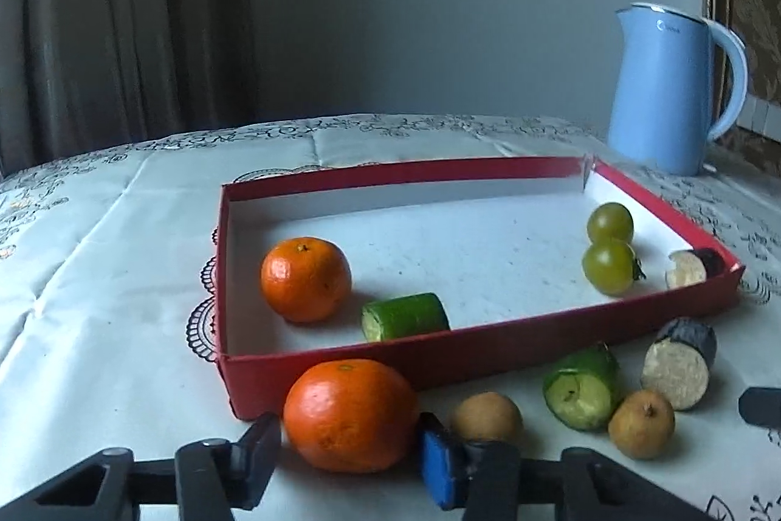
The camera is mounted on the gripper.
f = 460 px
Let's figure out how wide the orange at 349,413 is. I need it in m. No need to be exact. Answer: Close to 0.04 m.
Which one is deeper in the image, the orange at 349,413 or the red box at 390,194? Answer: It would be the red box.
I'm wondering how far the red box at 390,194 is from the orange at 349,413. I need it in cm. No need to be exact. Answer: approx 23 cm
